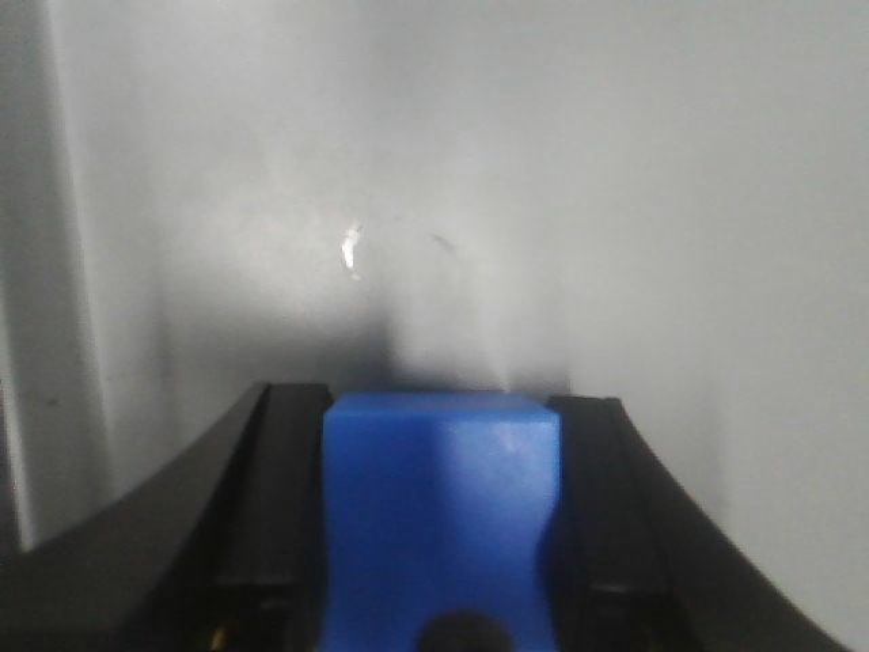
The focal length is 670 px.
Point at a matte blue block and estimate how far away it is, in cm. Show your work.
Location: (441, 481)
Edges: (326, 522), (550, 522)
Apparent size = 550 − 326 = 224 px
Actual size ≈ 3.1 cm
Distance from the camera = focal length × actual size / apparent size = 670 × 3.1 / 224 = 9.3 cm
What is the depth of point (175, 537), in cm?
6.8
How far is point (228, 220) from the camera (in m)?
0.134
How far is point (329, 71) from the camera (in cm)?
13.4
